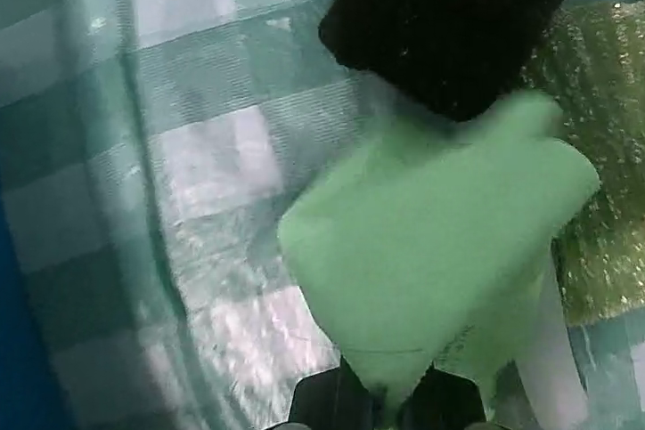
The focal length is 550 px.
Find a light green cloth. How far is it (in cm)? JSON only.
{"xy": [414, 253], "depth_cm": 10.1}
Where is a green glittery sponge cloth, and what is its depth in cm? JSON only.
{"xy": [641, 76], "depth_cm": 15.8}
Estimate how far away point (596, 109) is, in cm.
16.6
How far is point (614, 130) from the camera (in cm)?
16.4
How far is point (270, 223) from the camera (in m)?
0.17
